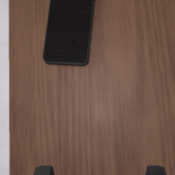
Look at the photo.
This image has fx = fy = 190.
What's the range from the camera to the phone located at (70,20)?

13.1 inches.

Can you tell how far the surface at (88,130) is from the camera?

11.5 inches.

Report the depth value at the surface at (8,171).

11.7 inches.

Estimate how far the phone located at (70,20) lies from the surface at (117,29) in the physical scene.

3.1 inches.

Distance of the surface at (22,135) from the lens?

12.1 inches.

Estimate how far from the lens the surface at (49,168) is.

4.9 inches.

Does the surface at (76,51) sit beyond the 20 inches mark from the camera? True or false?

False.

